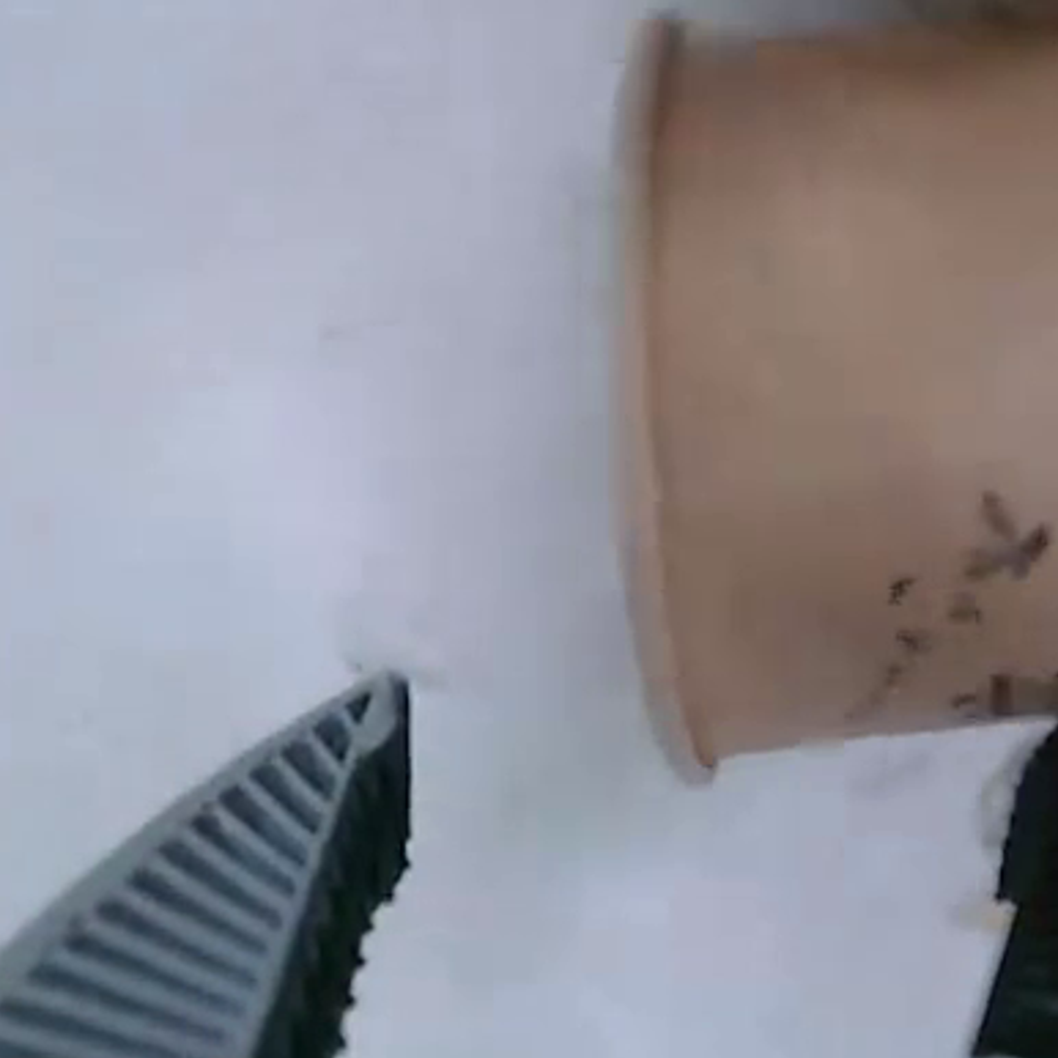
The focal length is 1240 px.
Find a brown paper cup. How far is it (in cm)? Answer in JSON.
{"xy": [996, 349], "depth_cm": 9.4}
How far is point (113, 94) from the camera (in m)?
0.186
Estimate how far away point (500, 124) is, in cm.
17.5
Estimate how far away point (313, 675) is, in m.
0.209
